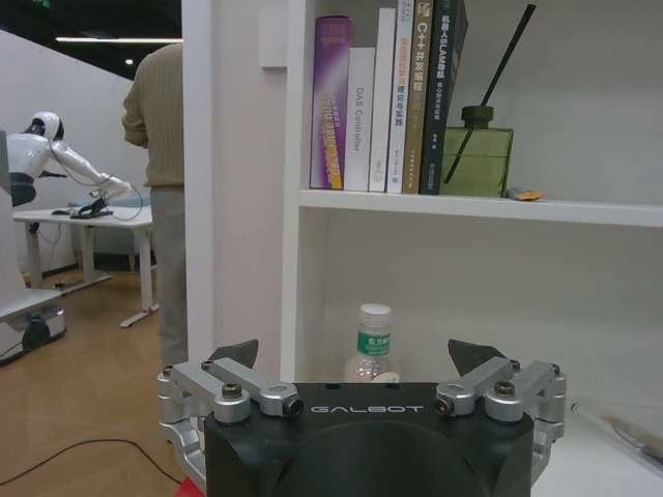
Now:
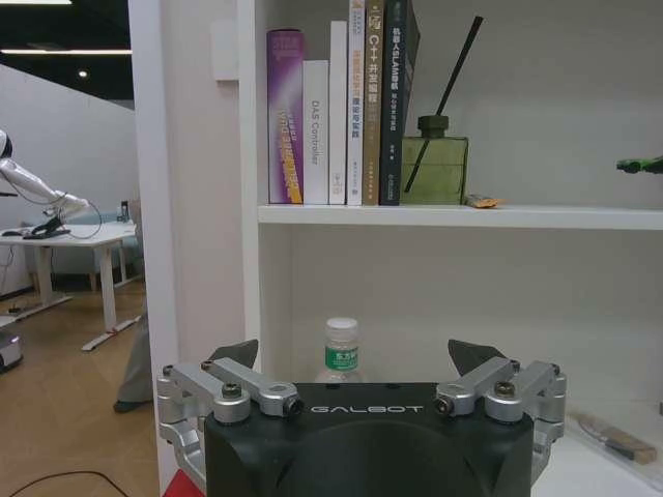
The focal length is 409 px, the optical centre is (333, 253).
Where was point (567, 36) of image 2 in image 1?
[625, 25]
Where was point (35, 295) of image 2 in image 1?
[79, 272]
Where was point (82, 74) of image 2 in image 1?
[128, 61]
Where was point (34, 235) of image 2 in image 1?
[80, 215]
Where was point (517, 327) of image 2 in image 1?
[552, 326]
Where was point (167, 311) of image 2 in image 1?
[205, 290]
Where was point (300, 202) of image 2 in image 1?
[341, 188]
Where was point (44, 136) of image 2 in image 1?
[92, 120]
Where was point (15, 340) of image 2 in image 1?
[60, 312]
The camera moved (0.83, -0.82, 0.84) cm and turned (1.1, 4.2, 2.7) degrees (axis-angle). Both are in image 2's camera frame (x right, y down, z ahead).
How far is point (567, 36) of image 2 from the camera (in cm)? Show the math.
In image 1: (625, 25)
Lens distortion: small
Corrected for the turn = (625, 25) rotated by (-1.1, -4.2, -2.7) degrees = (569, 33)
Parallax in y = 33 − 36 = -3 px, too small to triangulate
Estimated depth ≈ 61.9 cm
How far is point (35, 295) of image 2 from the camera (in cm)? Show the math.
In image 1: (79, 272)
Lens distortion: small
Corrected for the turn = (79, 272) rotated by (-1.1, -4.2, -2.7) degrees = (36, 294)
Parallax in x = 36 − 35 = 1 px, too small to triangulate
Estimated depth ≈ 364.5 cm
